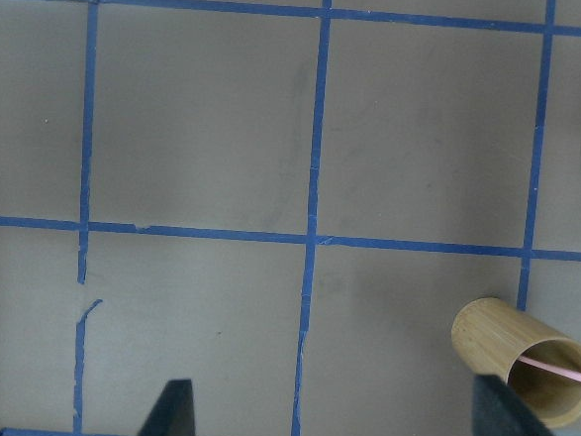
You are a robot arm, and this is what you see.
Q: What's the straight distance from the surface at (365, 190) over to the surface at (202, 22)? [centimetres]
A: 24.7 centimeters
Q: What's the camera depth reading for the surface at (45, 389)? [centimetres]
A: 51.5 centimeters
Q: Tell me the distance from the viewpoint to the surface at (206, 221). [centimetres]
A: 49.8 centimeters
